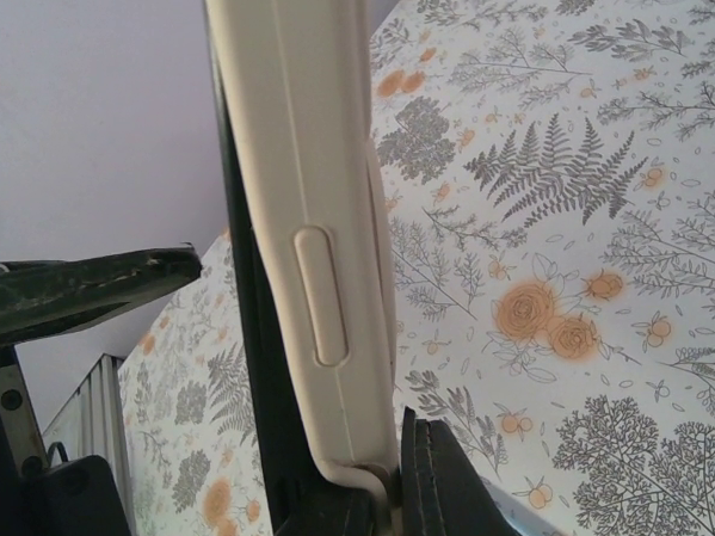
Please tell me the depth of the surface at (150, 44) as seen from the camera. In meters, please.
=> 0.643
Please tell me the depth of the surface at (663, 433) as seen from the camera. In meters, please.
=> 0.261
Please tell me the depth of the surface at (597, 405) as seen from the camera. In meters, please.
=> 0.290
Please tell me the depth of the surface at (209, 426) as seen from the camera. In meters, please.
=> 0.549
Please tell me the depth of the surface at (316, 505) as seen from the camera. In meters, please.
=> 0.064
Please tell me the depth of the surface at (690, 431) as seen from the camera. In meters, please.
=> 0.253
